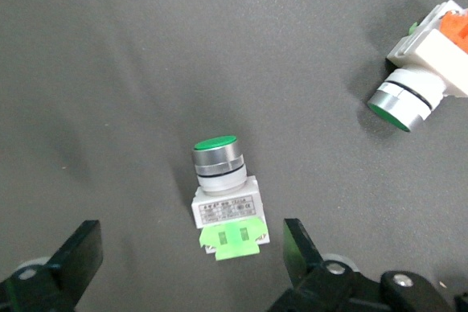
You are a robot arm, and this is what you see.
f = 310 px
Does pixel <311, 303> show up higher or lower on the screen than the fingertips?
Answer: Lower.
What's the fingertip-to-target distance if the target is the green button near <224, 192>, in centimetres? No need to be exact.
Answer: Approximately 3 centimetres.
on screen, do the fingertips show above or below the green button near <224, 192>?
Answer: Below.
